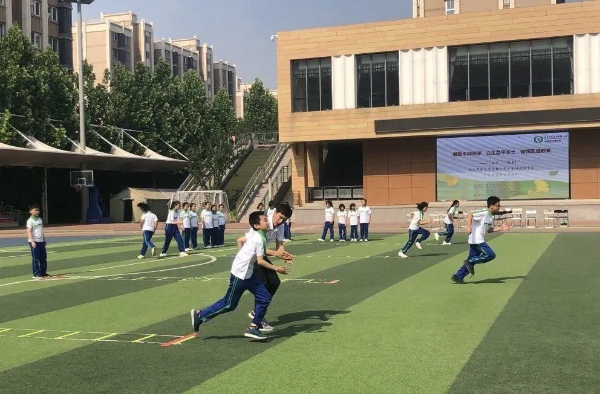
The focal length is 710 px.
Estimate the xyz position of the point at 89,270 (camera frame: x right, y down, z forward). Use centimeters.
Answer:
(-556, 195, 1872)

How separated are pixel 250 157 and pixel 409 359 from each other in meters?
53.1

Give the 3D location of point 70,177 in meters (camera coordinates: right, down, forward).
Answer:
(-16.28, -1.35, 50.16)

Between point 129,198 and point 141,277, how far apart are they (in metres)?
36.6

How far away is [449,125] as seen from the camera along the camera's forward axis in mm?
44469

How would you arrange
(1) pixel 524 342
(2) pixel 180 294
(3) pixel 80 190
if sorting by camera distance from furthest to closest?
(3) pixel 80 190, (2) pixel 180 294, (1) pixel 524 342

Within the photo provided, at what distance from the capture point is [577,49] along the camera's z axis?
42375 millimetres

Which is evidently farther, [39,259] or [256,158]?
[256,158]

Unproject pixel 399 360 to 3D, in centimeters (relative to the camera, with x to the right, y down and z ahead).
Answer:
(112, 185, 798)

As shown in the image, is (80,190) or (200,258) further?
(80,190)

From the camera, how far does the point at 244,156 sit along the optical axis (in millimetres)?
60531

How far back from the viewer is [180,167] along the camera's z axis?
5988 centimetres

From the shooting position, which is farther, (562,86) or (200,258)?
(562,86)

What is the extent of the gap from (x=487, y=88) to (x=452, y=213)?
71.8 feet

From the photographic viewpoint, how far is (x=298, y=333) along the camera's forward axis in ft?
31.8

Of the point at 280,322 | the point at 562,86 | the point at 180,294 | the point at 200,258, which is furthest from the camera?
the point at 562,86

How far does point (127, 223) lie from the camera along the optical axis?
50.0 metres

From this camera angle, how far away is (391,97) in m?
46.2

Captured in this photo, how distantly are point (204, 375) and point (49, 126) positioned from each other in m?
46.6

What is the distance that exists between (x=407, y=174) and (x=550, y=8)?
1337cm

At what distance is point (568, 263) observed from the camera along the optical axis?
18.0m

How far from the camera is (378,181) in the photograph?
47.4 meters

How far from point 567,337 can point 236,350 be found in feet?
13.8
